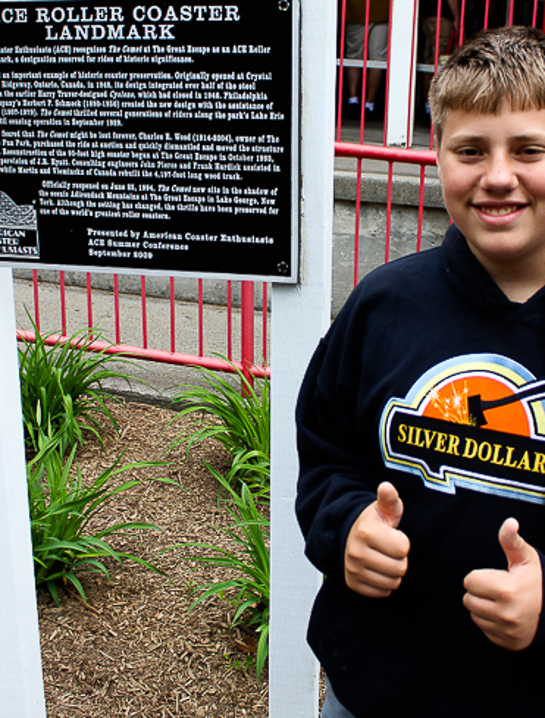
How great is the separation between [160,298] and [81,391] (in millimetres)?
1978

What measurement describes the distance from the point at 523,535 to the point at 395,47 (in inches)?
254

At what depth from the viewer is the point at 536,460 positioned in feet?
4.29

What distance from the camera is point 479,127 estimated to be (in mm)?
1315

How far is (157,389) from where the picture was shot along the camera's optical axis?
4.53 metres

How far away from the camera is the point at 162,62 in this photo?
6.15ft

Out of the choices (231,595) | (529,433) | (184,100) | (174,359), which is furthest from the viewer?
(174,359)

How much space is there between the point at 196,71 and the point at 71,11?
0.98ft

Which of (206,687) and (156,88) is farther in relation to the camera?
(206,687)

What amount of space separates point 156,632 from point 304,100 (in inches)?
70.2

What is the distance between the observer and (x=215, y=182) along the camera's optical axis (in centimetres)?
191

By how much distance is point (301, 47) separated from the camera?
5.92 feet

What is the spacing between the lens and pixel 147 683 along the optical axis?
270 cm

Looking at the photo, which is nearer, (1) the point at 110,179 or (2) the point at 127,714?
(1) the point at 110,179

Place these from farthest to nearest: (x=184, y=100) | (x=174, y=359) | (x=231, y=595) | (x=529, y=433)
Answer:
1. (x=174, y=359)
2. (x=231, y=595)
3. (x=184, y=100)
4. (x=529, y=433)

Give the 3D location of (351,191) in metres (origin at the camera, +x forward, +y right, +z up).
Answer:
(6.30, 0.54, 1.13)

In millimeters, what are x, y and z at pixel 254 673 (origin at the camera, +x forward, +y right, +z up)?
(2744, -53, -938)

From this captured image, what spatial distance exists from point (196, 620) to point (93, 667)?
36 cm

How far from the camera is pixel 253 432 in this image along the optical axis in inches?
143

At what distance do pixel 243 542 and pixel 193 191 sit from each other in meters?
1.57

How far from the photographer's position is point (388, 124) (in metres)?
7.26

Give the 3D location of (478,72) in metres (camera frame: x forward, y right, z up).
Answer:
(1.31, 0.29, 0.40)

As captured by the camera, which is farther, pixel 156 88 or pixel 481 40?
pixel 156 88
